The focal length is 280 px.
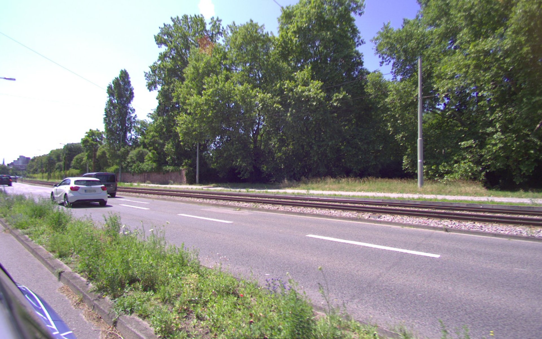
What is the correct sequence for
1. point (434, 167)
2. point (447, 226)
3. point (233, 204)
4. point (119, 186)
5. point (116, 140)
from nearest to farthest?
point (447, 226), point (233, 204), point (119, 186), point (434, 167), point (116, 140)

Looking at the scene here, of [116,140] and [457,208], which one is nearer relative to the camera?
[457,208]

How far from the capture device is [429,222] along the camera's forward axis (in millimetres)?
9071

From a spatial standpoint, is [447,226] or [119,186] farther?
[119,186]

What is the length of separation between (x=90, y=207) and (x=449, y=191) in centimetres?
2159

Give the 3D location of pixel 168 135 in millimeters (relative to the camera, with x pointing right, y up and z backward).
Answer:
(-15835, 5128, -45301)

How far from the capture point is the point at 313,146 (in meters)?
29.6

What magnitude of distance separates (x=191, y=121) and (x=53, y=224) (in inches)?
1099

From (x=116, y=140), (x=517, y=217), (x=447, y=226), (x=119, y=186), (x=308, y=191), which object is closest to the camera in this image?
(x=447, y=226)

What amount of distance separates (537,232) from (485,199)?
28.8ft

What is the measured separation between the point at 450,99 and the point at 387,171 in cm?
1302

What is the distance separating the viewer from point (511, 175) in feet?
89.2

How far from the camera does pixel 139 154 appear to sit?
168 ft

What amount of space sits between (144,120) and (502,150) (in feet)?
219

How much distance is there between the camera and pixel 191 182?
3954cm

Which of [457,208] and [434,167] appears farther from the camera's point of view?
[434,167]

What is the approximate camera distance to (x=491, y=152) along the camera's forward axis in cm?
2356

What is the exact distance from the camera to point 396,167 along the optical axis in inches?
1462

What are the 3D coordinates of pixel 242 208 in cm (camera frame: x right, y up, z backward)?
(-119, -189, -1371)

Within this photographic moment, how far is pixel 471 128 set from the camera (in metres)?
25.9

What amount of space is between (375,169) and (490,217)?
24225 millimetres

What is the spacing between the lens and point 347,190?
22.7 m

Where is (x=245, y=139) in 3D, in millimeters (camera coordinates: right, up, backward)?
(-2435, 3290, -32363)
